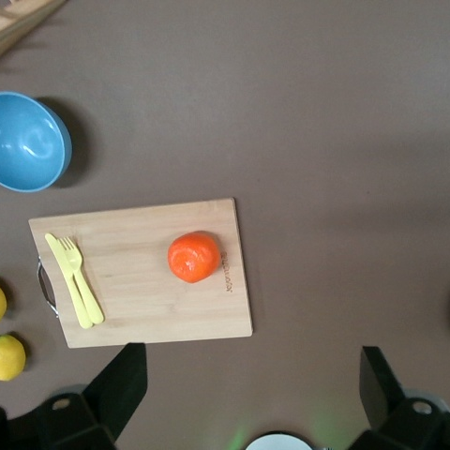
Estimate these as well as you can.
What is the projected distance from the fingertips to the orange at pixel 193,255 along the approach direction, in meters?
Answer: Looks like 0.344 meters.
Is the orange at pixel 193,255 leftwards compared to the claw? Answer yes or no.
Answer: Yes
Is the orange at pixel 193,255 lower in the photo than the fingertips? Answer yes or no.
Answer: No.
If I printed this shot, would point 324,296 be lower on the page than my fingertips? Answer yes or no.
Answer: No.
